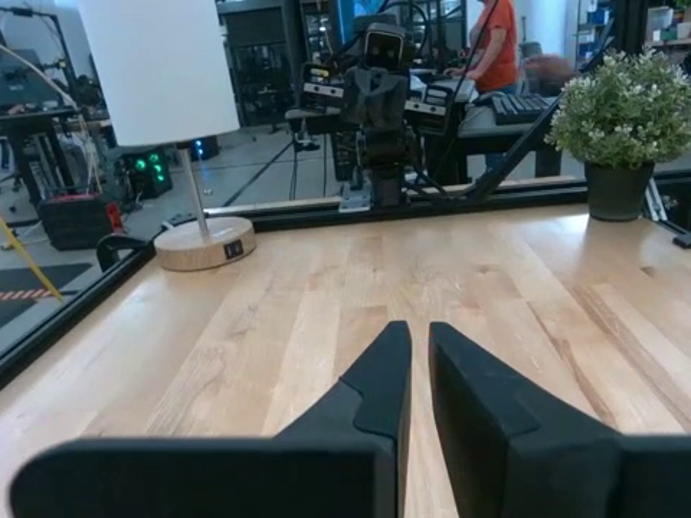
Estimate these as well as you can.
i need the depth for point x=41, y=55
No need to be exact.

4.00m

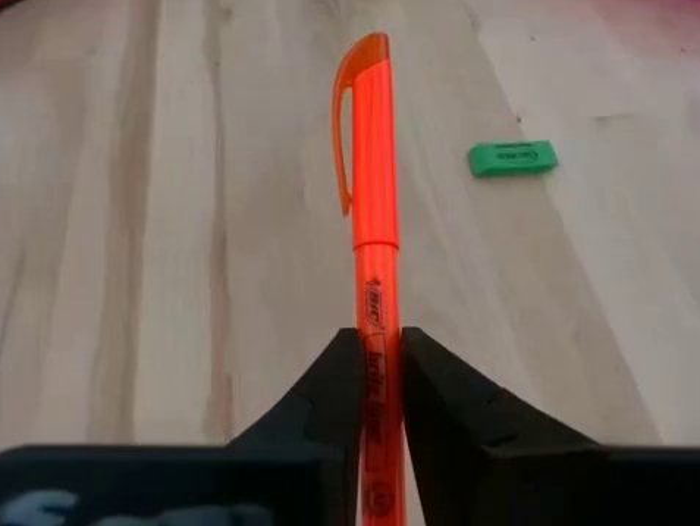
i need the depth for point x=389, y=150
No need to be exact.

0.12m

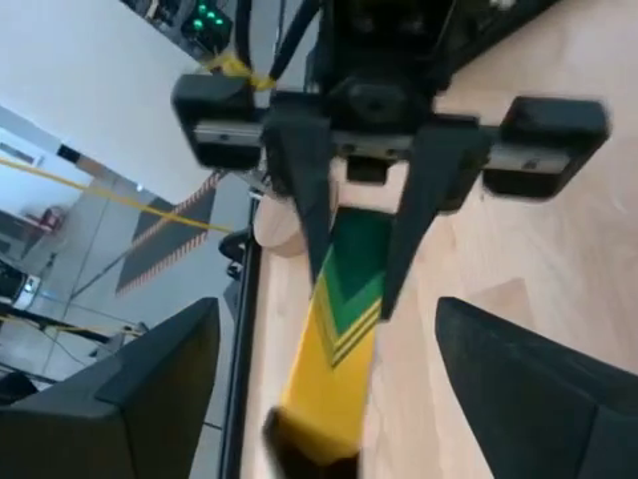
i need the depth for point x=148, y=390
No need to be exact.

0.06m

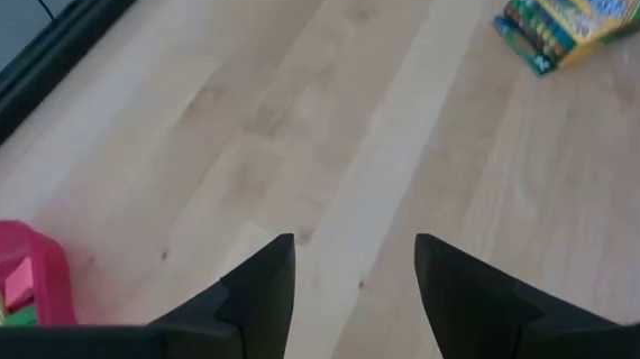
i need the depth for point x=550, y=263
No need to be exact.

0.25m

